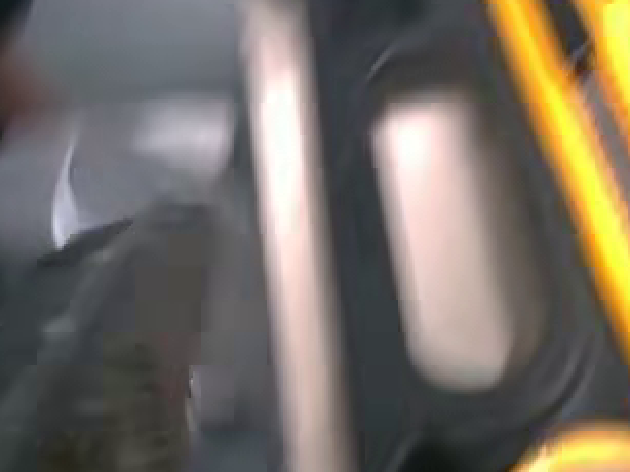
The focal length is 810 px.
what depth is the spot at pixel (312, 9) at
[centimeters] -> 19.6 centimeters.
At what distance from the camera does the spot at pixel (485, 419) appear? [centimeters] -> 14.9 centimeters.
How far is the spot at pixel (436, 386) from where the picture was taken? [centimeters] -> 15.3 centimeters.
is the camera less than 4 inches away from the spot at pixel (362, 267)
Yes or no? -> No.
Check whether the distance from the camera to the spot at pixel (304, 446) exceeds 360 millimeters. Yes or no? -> No.
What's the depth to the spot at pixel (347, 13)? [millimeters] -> 204 millimeters.
